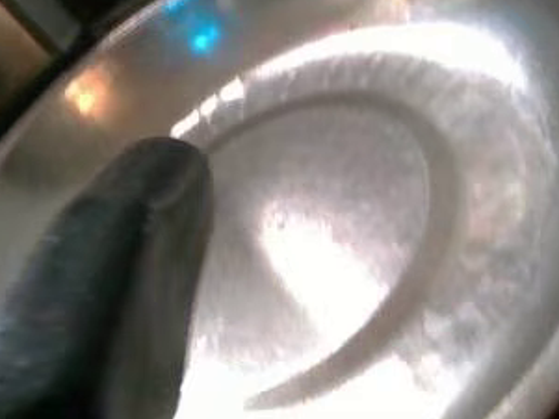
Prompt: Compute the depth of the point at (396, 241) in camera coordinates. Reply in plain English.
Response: The distance from the camera to the point at (396, 241) is 168 millimetres.

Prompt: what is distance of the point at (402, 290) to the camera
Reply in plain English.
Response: The estimated depth of the point at (402, 290) from the camera is 158 millimetres.

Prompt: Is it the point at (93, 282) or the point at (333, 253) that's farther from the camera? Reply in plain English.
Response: Of the point at (93, 282) and the point at (333, 253), the one sitting further away is the point at (333, 253).

